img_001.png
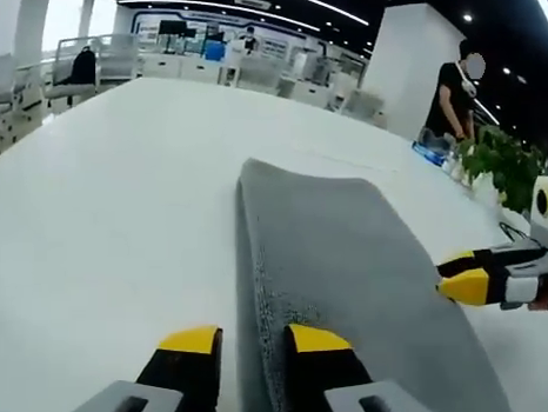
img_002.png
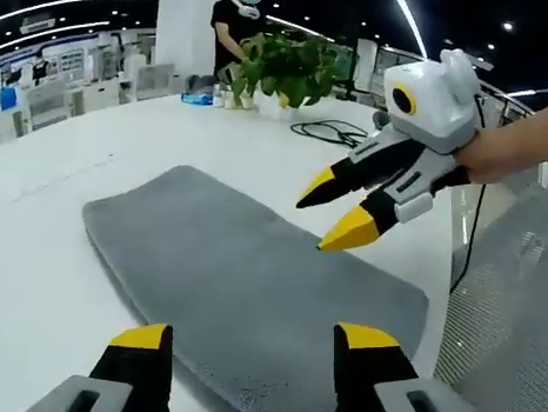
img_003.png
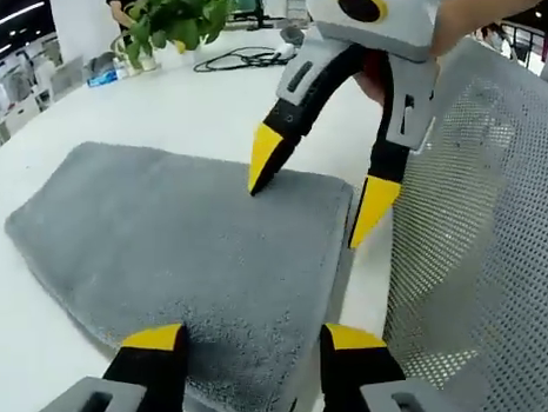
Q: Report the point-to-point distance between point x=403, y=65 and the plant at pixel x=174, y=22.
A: ~64.9 centimetres
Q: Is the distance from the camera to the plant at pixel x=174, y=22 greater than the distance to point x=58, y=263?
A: yes
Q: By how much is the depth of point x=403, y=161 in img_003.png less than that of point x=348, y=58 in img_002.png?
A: 149.0 centimetres
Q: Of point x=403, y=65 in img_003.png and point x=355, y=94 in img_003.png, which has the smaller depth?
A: point x=403, y=65 in img_003.png
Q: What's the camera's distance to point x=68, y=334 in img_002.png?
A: ~13.0 centimetres
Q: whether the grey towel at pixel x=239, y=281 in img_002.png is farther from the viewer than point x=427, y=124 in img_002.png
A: yes
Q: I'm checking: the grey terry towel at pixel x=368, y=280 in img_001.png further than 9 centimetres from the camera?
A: yes
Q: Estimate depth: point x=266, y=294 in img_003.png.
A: ~13.2 centimetres
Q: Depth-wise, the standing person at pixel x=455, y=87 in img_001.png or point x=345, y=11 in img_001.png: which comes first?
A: the standing person at pixel x=455, y=87 in img_001.png
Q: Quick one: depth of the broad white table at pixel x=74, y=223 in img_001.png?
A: ~15.3 centimetres
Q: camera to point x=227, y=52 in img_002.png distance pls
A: ~138.6 centimetres
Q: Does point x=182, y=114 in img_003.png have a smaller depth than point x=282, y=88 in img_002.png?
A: yes
